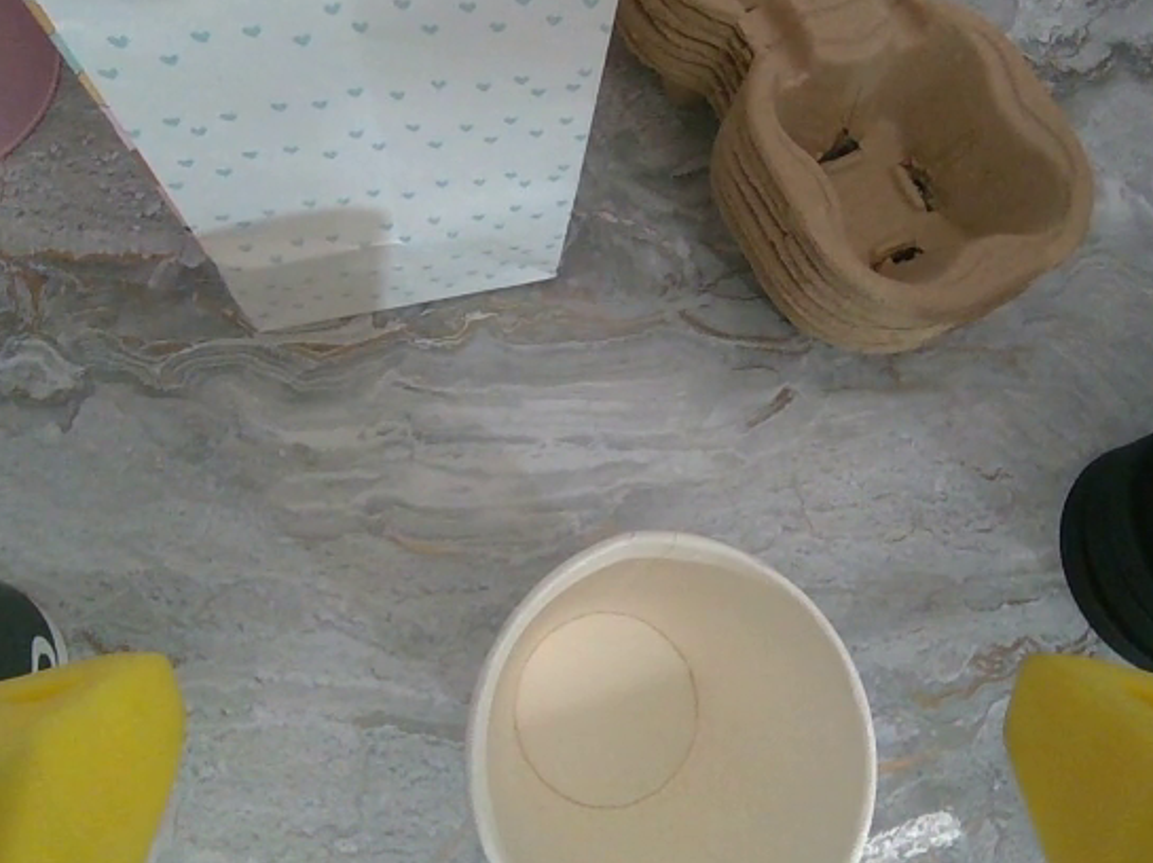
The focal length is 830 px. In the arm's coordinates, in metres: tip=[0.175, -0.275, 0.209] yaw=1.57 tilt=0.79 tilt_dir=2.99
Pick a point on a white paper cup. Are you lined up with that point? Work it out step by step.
White paper cup: pixel (671, 739)
Spot straight below the gripper: (510, 684)
Offset right in the picture: about 0.055 m
Offset up in the picture: about -0.018 m
Picture right, in the arm's axes = (cos(yaw), sin(yaw)) = (cos(1.57), sin(1.57)) = (0.001, 1.000)
Picture up, in the arm's axes = (-sin(yaw), cos(yaw)) = (-1.000, 0.001)
Move = offset right * picture right + offset up * picture up = 0.055 * (0.001, 1.000) + (-0.018) * (-1.000, 0.001) = (0.018, 0.055) m
New position = tip + move = (0.175, -0.275) + (0.018, 0.055) = (0.193, -0.220) m
Length of the move = sqrt(0.018^2 + 0.055^2) = 0.058 m
Lined up (within 0.02 m)? 0.058 >= 0.02, so no
